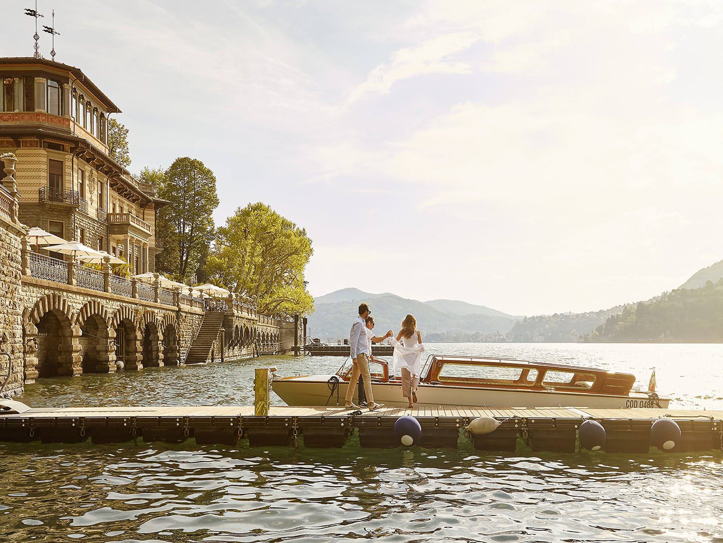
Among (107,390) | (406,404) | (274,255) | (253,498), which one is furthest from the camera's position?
(274,255)

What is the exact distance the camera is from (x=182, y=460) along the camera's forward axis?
12.8m

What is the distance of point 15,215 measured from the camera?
79.3 feet

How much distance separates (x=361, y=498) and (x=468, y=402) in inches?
265

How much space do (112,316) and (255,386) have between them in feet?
81.4

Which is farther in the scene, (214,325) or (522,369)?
(214,325)

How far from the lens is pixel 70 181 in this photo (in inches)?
1679

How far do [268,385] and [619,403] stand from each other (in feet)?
28.5

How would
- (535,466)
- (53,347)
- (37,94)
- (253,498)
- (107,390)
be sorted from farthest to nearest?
(37,94) > (53,347) > (107,390) > (535,466) > (253,498)

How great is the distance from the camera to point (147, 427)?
14.1 metres

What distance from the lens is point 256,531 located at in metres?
8.48

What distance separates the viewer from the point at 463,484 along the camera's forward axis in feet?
36.3

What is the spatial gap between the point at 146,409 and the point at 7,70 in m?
34.7

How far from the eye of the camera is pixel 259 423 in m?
13.8

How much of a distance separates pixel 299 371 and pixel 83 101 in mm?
23129

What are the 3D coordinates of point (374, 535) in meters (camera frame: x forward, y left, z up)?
(8.39, -0.16, -3.24)

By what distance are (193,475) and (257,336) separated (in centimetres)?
5909

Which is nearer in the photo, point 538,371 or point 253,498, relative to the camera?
point 253,498

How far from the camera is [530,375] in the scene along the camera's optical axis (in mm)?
18031

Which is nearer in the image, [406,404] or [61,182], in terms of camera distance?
[406,404]

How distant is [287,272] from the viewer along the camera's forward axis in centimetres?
7544

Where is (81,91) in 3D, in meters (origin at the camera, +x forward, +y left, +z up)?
(45.00, 18.47, 11.87)

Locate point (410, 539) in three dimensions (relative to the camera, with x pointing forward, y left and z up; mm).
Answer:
(8234, -590, -3229)
